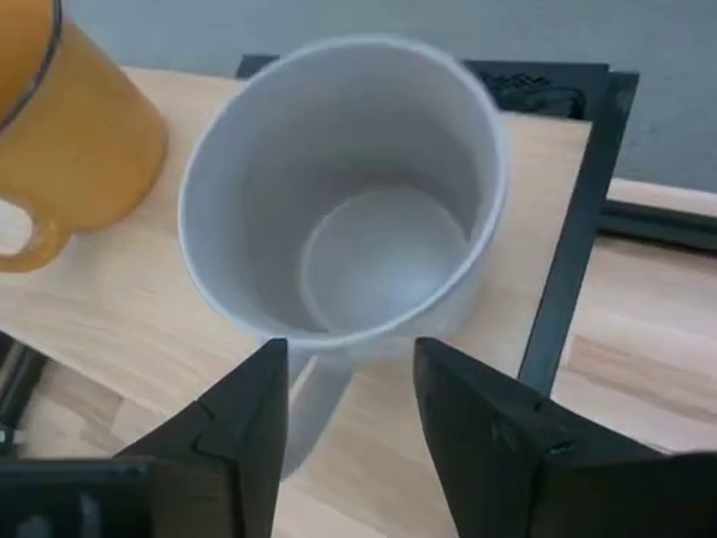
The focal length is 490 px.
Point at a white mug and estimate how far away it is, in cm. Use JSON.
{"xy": [344, 187], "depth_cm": 21.9}
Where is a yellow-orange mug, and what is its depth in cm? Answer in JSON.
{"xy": [23, 117], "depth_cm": 20.6}
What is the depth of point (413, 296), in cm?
21.2
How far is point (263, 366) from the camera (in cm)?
8.8
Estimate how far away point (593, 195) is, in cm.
17.4
